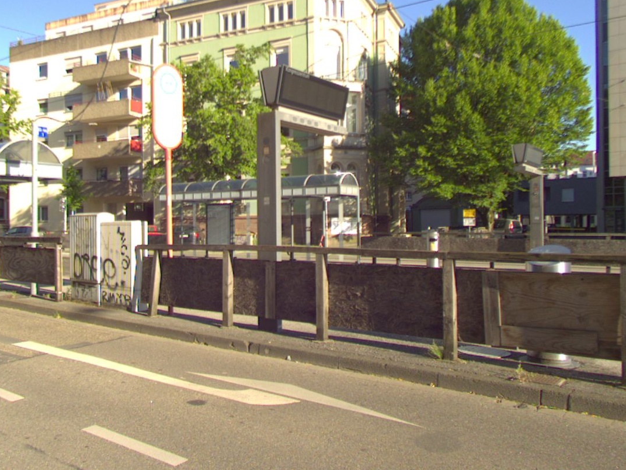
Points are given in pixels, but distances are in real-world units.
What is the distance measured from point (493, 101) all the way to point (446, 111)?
9.23 ft

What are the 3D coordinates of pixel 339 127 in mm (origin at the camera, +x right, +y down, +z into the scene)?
(353, -1463, 8245)

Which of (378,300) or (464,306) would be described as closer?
(464,306)

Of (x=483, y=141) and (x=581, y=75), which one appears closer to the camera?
(x=483, y=141)

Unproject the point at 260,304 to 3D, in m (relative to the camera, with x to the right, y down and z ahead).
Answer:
(-0.65, 0.82, 7.10)

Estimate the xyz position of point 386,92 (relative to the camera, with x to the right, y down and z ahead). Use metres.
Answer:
(5.01, -9.65, 41.50)

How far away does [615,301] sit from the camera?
5.12 meters

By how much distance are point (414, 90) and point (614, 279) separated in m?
29.5

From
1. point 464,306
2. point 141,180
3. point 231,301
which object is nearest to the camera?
point 464,306

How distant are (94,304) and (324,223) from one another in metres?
12.4

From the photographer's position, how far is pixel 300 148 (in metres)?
36.0

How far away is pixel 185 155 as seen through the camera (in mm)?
32278

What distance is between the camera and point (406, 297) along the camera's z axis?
6047 mm

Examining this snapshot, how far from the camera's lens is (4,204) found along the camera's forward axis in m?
57.0

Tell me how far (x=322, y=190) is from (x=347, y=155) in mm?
16510

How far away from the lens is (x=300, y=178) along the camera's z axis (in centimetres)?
3607

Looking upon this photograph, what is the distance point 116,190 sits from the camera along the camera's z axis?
3894cm

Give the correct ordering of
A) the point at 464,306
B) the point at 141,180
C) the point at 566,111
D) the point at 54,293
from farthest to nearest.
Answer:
1. the point at 141,180
2. the point at 566,111
3. the point at 54,293
4. the point at 464,306

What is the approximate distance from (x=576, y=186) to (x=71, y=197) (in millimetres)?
54495

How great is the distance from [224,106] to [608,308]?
28.6 m

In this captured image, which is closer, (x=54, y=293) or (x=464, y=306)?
(x=464, y=306)

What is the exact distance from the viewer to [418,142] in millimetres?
31448

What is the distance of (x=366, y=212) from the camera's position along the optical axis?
35.7 meters
